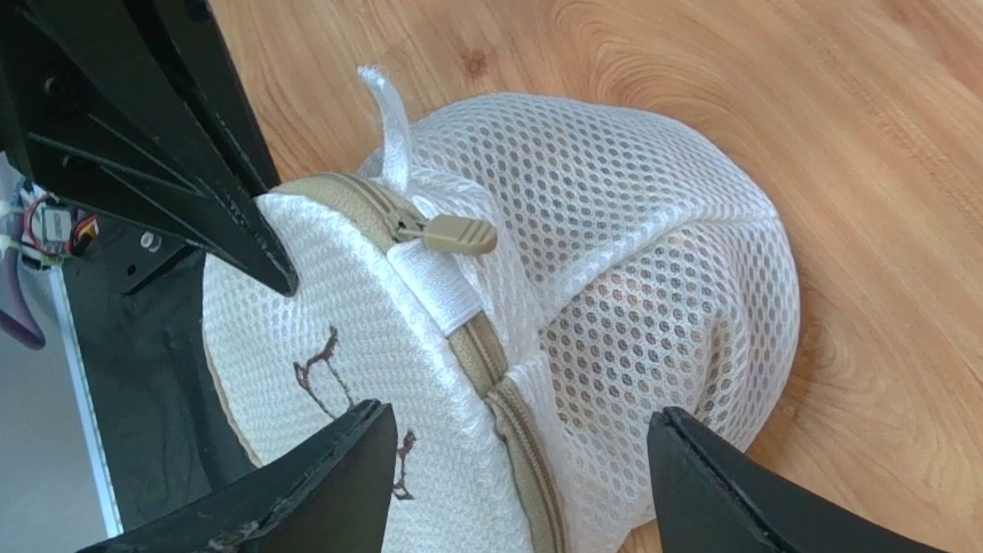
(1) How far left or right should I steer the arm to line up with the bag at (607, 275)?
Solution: Right: 24 mm
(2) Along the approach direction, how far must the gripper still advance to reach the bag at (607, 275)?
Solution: 61 mm
